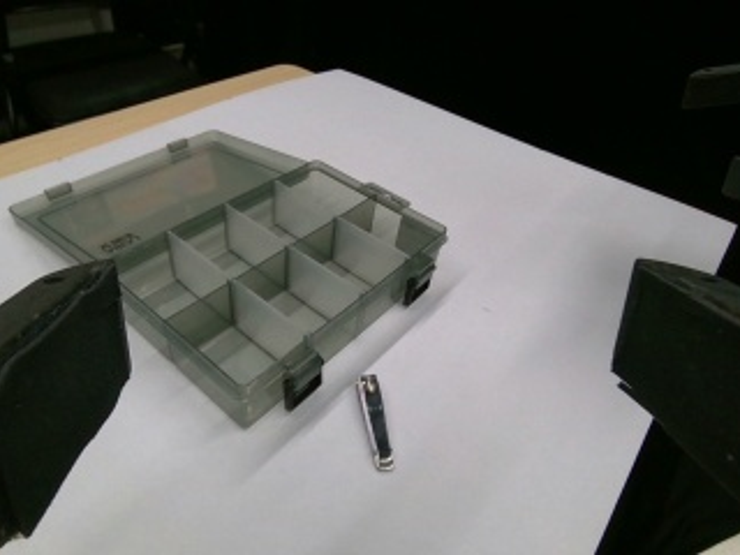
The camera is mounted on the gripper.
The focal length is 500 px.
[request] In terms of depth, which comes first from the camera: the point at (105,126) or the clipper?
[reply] clipper
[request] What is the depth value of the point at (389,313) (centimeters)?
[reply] 34.9
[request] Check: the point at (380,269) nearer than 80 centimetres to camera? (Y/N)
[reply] Y
